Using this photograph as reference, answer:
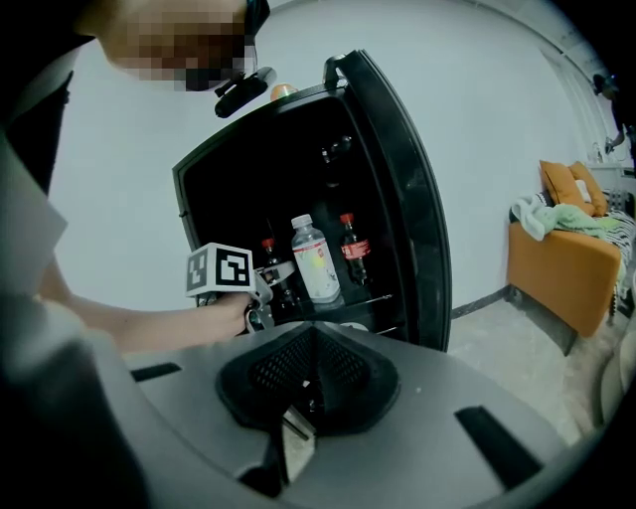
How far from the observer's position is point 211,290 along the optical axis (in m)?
0.15

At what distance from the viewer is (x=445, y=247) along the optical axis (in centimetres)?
14.0

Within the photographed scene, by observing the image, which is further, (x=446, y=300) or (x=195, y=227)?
(x=195, y=227)

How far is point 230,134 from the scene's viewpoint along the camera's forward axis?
0.611 feet

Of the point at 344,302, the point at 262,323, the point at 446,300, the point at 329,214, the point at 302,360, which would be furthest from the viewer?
the point at 329,214

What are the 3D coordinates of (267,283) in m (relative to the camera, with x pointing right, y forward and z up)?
(-0.086, 0.251, -0.055)

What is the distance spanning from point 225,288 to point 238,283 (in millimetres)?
21

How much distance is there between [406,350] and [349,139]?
0.27 meters

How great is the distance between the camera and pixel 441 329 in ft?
0.53

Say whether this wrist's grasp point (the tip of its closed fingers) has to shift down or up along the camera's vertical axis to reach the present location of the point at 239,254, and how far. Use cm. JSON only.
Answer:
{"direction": "up", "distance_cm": 4.9}

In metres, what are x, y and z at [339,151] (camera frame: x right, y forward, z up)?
(0.037, 0.216, 0.167)

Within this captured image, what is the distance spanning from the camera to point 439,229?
0.453 ft

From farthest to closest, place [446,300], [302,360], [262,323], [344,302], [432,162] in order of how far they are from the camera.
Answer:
[344,302] → [262,323] → [446,300] → [432,162] → [302,360]

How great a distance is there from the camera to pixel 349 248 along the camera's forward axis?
29.6 cm

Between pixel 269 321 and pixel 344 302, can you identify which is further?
pixel 344 302

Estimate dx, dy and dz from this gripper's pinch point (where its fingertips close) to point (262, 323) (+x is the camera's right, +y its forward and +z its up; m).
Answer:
(-0.078, 0.108, -0.060)

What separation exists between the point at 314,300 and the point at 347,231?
0.16 metres

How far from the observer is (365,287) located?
31.1 centimetres

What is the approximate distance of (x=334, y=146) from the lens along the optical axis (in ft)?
0.71

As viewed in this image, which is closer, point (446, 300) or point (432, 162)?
point (432, 162)

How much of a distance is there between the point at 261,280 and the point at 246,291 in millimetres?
31

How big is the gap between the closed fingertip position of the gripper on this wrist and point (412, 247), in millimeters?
156

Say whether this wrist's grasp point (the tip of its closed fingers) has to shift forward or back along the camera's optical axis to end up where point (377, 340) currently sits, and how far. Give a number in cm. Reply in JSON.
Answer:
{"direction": "back", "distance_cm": 3.0}

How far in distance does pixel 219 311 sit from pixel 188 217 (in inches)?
7.52

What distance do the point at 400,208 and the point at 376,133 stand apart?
0.10 meters

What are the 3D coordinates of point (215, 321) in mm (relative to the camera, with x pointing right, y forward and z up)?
(-137, 166, -93)

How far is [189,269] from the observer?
0.17 metres
